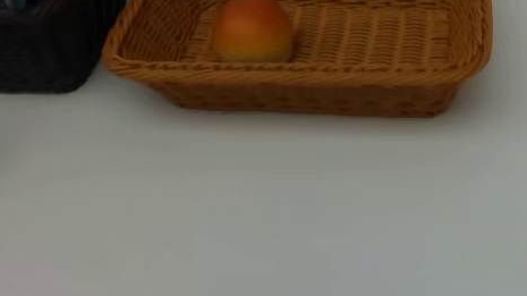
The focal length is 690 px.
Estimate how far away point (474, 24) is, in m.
0.541
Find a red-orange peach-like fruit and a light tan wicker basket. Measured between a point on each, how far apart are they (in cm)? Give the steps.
Red-orange peach-like fruit: at (255, 28), depth ≈ 56.3 cm
Light tan wicker basket: at (305, 94), depth ≈ 54.2 cm
Gap across the image ≈ 7.0 cm
Depth gap = 56.3 - 54.2 = 2.1 cm
Straight-line distance = sqrt(gap across the image^2 + depth gap^2) = sqrt(7.0^2 + 2.1^2) = 7.3 cm
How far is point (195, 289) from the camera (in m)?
0.458
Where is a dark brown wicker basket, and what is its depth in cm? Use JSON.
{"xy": [56, 34], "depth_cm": 54.9}
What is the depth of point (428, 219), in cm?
49.1
